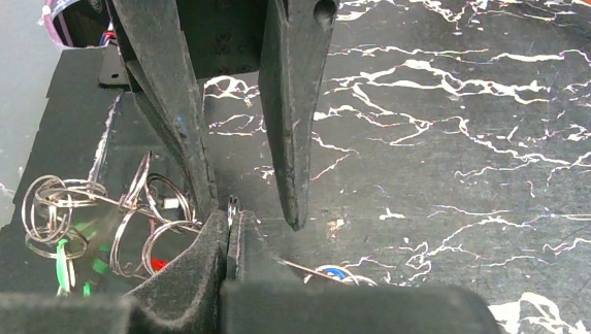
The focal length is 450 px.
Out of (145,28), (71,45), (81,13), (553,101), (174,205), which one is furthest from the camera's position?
(81,13)

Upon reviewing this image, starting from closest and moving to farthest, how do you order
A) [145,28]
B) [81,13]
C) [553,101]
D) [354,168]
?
[145,28] → [354,168] → [553,101] → [81,13]

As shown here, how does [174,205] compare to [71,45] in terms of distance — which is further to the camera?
[71,45]

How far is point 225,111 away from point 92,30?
183mm

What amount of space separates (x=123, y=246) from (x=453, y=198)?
0.22 m

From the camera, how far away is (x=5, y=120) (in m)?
0.34

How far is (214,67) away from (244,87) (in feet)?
0.60

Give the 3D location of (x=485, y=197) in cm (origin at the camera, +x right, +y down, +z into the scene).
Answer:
(12.8, 2.1, 31.5)

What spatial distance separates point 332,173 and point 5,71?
0.30 metres

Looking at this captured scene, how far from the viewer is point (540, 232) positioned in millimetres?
301

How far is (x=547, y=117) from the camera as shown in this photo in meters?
0.37

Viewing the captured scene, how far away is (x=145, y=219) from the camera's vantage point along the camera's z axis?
287 millimetres

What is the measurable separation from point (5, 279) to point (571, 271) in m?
0.35

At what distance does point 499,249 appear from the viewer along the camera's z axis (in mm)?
291

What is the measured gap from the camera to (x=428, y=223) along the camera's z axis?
30.1 cm

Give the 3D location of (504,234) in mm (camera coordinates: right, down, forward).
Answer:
(133, 43, 299)

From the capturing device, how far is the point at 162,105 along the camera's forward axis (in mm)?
144

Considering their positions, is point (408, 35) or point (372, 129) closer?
point (372, 129)

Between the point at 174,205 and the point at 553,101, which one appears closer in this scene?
the point at 174,205

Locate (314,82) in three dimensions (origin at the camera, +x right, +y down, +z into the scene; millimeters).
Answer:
(6, -29, 156)

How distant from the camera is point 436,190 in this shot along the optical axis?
12.49 inches

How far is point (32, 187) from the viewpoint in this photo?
300 millimetres

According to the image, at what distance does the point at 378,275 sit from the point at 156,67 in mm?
193
